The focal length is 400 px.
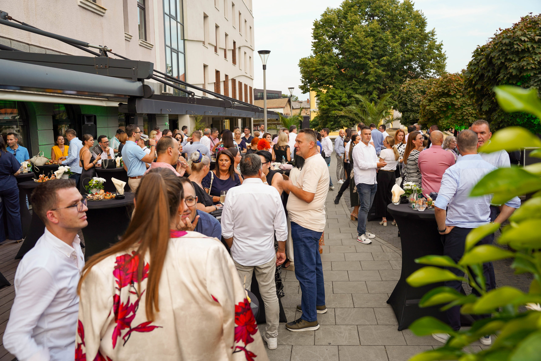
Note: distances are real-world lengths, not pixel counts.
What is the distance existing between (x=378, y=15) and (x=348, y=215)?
2958 centimetres

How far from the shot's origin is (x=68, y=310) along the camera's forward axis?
2.18 metres

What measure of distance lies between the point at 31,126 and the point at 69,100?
1251 mm

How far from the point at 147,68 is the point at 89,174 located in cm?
341

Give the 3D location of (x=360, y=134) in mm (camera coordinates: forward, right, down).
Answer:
(8273, 1887, -967)

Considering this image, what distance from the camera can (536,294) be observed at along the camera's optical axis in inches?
23.5

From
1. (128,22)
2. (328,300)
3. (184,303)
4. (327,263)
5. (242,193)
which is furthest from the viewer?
(128,22)

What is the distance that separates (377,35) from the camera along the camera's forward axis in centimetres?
3247

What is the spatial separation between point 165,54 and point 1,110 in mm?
12073

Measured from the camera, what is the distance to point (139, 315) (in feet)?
5.66

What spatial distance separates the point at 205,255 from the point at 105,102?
44.3ft

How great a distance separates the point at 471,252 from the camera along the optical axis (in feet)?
1.99

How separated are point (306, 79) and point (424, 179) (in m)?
30.3

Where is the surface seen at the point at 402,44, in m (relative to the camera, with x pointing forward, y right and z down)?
(33.75, 11.28, -11.58)

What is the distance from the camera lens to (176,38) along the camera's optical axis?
73.8 feet

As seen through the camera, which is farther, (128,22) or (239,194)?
(128,22)

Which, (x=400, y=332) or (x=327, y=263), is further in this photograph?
(x=327, y=263)

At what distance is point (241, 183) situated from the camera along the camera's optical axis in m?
5.75

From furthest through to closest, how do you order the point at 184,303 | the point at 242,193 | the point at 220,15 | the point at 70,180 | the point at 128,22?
the point at 220,15 → the point at 128,22 → the point at 242,193 → the point at 70,180 → the point at 184,303

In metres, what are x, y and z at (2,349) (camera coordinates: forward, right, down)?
(3.99, -2.71, 1.71)

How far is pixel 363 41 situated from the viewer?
31969mm

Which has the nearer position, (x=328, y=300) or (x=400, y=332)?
(x=400, y=332)

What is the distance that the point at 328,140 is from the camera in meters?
13.8
